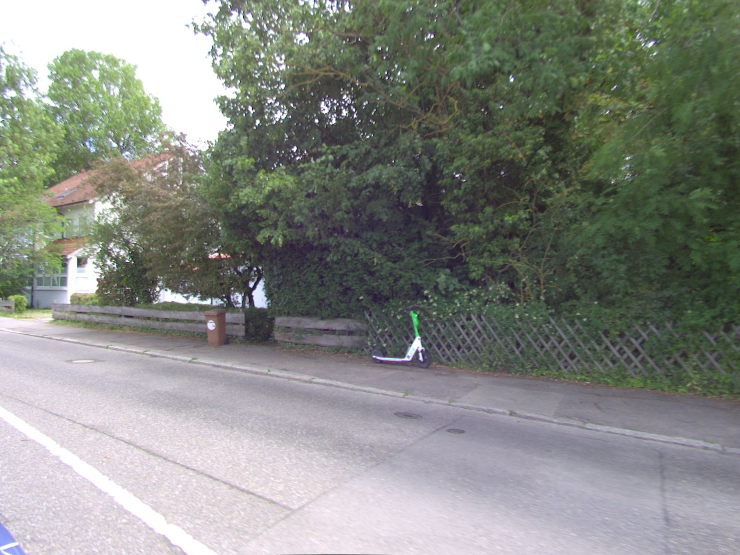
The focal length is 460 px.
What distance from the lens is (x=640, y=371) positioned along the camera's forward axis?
742 centimetres

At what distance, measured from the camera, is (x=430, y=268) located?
32.8 feet

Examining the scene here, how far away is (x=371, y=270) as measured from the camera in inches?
380

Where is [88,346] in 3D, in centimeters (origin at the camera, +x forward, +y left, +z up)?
(1222, 778, -185)

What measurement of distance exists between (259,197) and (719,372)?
8032mm

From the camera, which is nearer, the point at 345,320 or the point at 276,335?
the point at 345,320

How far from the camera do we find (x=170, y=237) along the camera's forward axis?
1128cm

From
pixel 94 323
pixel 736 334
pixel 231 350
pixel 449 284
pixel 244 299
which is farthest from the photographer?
pixel 94 323

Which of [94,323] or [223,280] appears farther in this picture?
[94,323]

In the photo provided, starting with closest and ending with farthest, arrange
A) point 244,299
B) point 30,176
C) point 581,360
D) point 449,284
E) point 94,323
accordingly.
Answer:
point 581,360 → point 449,284 → point 244,299 → point 94,323 → point 30,176

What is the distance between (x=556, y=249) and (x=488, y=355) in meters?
2.45

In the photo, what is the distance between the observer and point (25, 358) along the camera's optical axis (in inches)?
386

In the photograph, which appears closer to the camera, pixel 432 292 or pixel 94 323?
pixel 432 292

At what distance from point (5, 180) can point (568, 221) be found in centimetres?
3451

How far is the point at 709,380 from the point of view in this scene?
6934mm

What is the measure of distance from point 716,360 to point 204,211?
10298 mm

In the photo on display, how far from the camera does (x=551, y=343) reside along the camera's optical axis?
808 centimetres

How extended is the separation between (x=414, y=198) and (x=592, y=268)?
4.20 metres

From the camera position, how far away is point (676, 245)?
7.30 metres

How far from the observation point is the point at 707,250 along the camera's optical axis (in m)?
7.14

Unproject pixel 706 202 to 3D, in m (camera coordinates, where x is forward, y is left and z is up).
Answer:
(6.42, -4.42, 0.96)

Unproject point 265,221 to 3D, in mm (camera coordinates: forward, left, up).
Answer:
(9641, 2231, 1149)

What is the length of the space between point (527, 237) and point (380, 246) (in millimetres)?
2965
